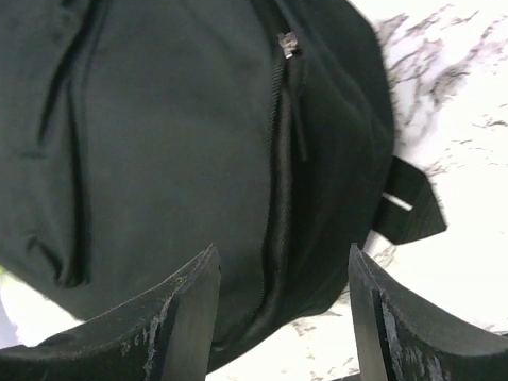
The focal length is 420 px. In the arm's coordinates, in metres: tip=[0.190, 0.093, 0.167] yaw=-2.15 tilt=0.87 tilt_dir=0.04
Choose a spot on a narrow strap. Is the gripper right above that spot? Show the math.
Narrow strap: at (402, 226)
Where the gripper would land: (426, 198)
Error right in the picture ≈ -0.016 m
Error up in the picture ≈ -0.021 m
Picture right, in the arm's axes = (cos(yaw), sin(yaw)) = (cos(-2.15), sin(-2.15)) = (-0.547, -0.837)
Picture up, in the arm's axes = (-sin(yaw), cos(yaw)) = (0.837, -0.547)
Move = error right * picture right + error up * picture up = -0.016 * (-0.547, -0.837) + (-0.021) * (0.837, -0.547) = (-0.009, 0.025) m
Target = tip + move = (0.190, 0.093) + (-0.009, 0.025) = (0.181, 0.118) m
Length of the move = sqrt((-0.009)^2 + 0.025^2) = 0.027 m
Lined up (within 0.02 m)? 0.027 >= 0.02, so no
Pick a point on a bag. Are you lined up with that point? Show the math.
Bag: at (173, 101)
Where the gripper would land: (426, 198)
Error right in the picture ≈ -0.121 m
Error up in the picture ≈ 0.063 m
Picture right, in the arm's axes = (cos(yaw), sin(yaw)) = (cos(-2.15), sin(-2.15)) = (-0.547, -0.837)
Picture up, in the arm's axes = (-sin(yaw), cos(yaw)) = (0.837, -0.547)
Move = error right * picture right + error up * picture up = -0.121 * (-0.547, -0.837) + 0.063 * (0.837, -0.547) = (0.119, 0.067) m
Target = tip + move = (0.190, 0.093) + (0.119, 0.067) = (0.309, 0.160) m
Length of the move = sqrt(0.119^2 + 0.067^2) = 0.137 m
Lined up (within 0.02 m)? 0.137 >= 0.02, so no
